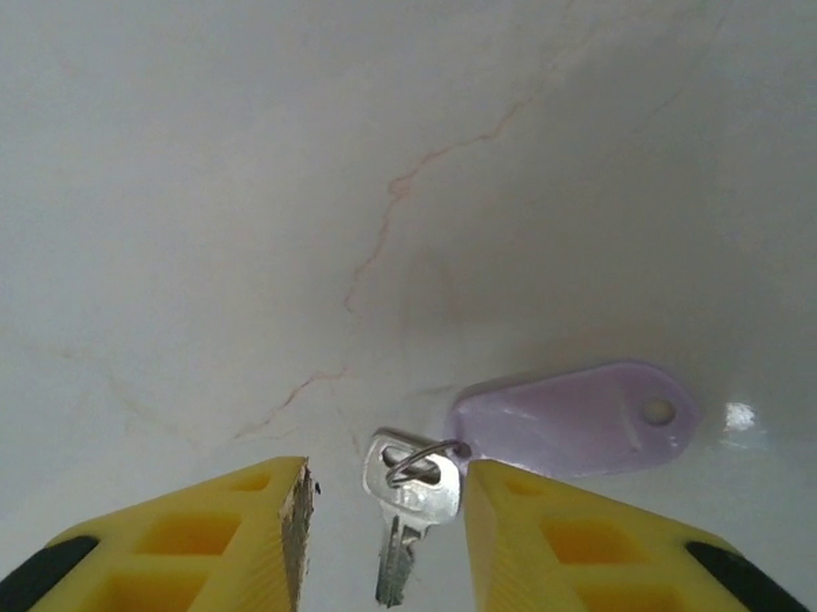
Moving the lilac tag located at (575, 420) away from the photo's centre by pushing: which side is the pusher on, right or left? left
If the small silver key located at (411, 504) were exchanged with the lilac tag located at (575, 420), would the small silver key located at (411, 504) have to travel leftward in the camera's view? no
